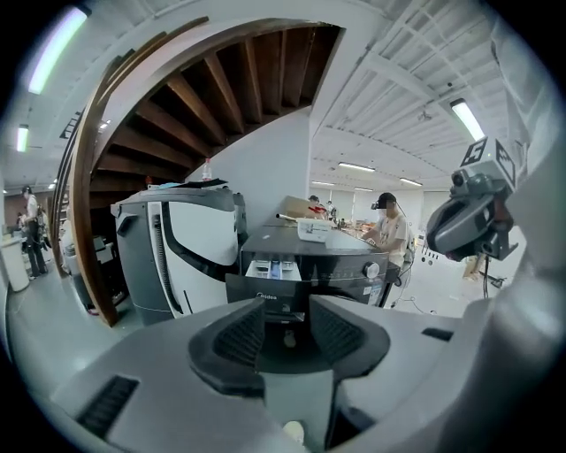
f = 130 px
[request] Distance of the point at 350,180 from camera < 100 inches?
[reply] No.
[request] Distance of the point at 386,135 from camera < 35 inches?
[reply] No.
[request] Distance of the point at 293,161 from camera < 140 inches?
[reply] Yes.
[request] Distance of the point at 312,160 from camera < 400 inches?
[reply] Yes.
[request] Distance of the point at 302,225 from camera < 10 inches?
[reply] No.
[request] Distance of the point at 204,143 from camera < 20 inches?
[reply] No.
